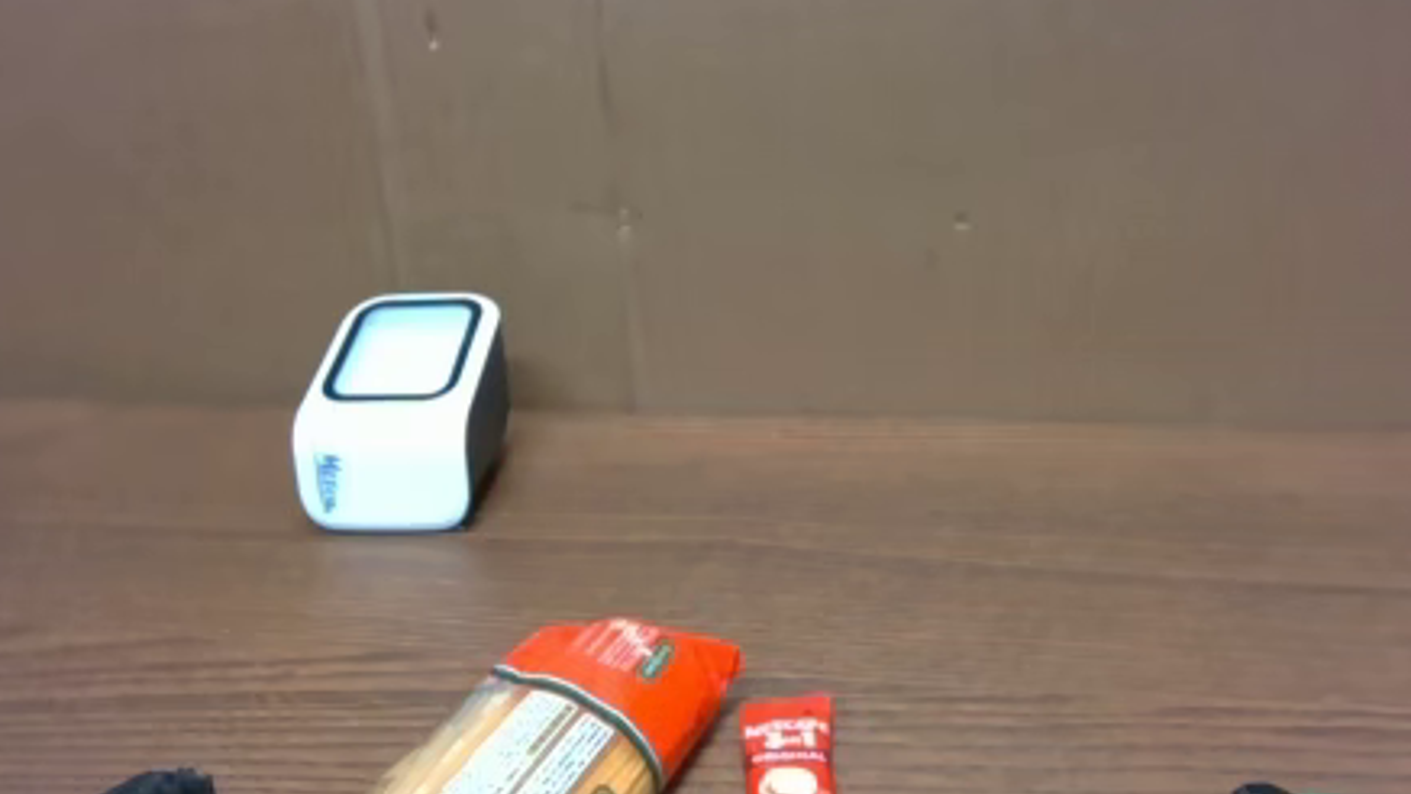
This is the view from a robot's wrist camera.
Tell me the width of the white barcode scanner in the real world. I need it in centimeters. Tell me briefly. It's about 11 centimeters across.
